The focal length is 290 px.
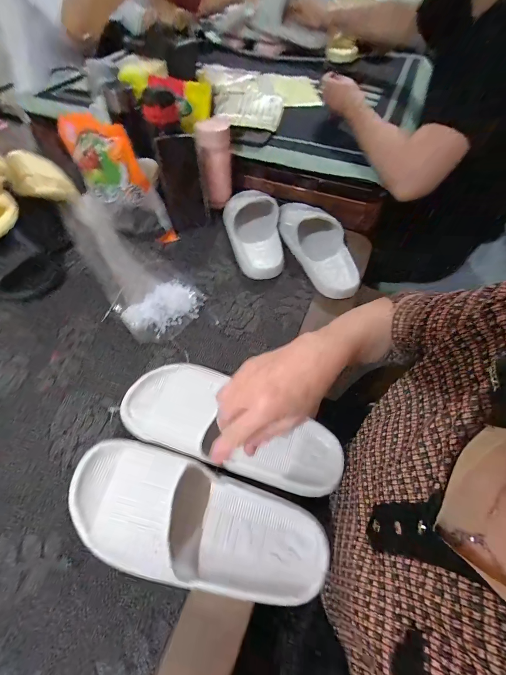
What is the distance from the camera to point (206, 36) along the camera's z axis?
1.04m

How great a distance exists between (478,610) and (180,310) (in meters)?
0.45

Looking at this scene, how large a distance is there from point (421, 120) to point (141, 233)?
2.495 ft

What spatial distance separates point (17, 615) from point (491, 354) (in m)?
0.49

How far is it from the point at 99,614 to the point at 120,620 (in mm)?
22

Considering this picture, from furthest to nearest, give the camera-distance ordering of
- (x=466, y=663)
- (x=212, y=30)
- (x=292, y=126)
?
(x=212, y=30)
(x=292, y=126)
(x=466, y=663)

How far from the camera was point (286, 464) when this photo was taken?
13.72 inches

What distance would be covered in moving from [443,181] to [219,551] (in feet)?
2.26

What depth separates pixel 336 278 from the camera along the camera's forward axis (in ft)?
1.73

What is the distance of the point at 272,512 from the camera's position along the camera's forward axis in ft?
1.04

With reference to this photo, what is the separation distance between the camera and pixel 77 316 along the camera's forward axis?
1.545 feet

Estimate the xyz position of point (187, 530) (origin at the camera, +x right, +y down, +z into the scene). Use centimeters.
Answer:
(-6.8, 19.9, 29.6)

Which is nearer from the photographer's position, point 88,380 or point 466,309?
point 466,309

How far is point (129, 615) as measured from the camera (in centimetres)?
28.4

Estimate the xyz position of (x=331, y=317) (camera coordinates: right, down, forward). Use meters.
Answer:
(0.133, -0.033, 0.487)

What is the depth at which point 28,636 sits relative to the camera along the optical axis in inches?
10.66

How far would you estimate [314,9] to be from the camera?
953mm

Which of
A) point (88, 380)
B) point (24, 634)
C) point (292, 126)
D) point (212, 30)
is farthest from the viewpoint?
point (212, 30)

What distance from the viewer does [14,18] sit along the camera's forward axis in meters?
0.97

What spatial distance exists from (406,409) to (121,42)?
54.87 inches

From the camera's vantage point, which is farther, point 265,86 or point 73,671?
point 265,86

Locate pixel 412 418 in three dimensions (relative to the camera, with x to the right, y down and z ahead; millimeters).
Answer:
(161, 82, 292)

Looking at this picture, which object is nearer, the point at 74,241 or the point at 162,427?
the point at 162,427
